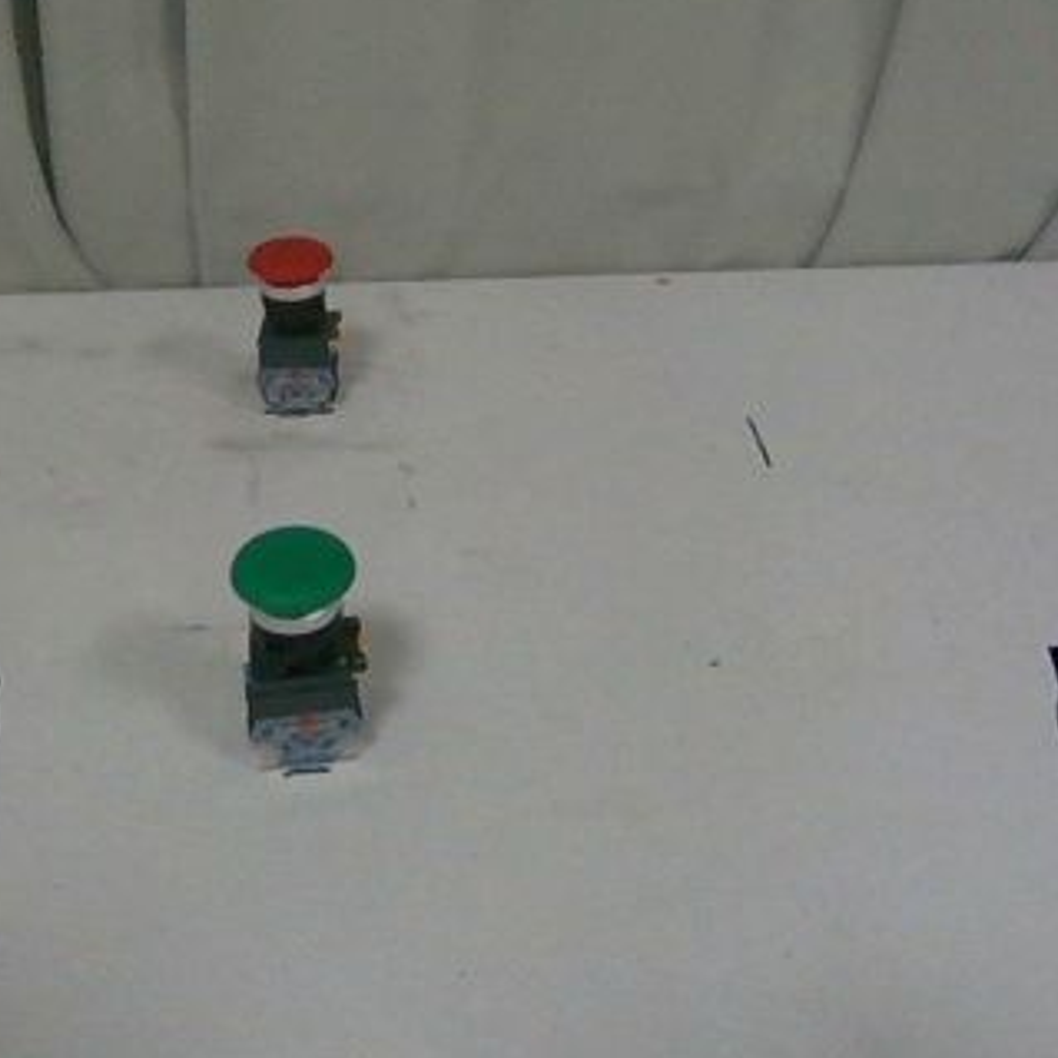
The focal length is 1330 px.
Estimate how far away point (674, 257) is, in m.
0.706
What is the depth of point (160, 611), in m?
0.498
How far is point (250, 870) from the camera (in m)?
0.398
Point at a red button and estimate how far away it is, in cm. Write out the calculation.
Location: (286, 263)
Edges: (250, 262), (333, 262)
Size in the image = 333 − 250 = 83 px
True size ≈ 3.7 cm
Depth = focal length × true size ÷ size in the image = 1330 × 3.7 ÷ 83 = 59.3 cm
